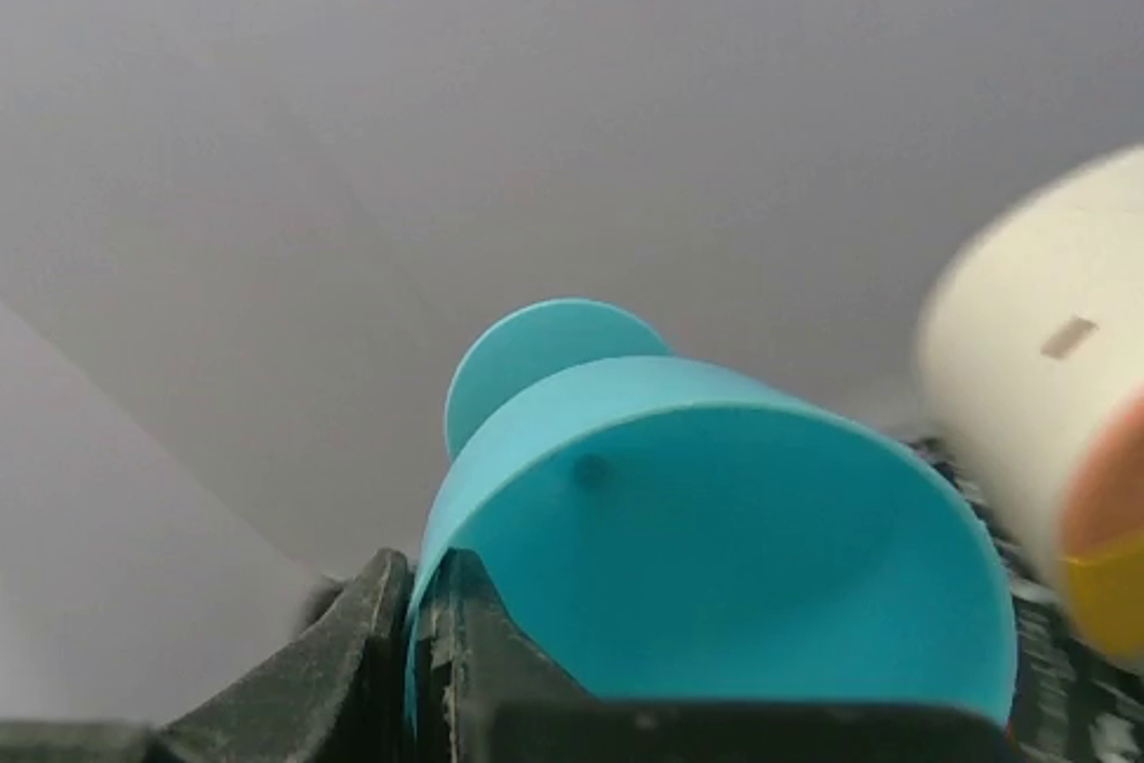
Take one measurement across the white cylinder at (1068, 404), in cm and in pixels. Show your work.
True span ≈ 22.8 cm
Edges: (1068, 175), (1068, 608)
Apparent span = 608 - 175 = 433 px
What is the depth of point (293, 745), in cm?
7.0
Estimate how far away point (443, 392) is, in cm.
92.1
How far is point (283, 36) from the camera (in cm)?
70.3
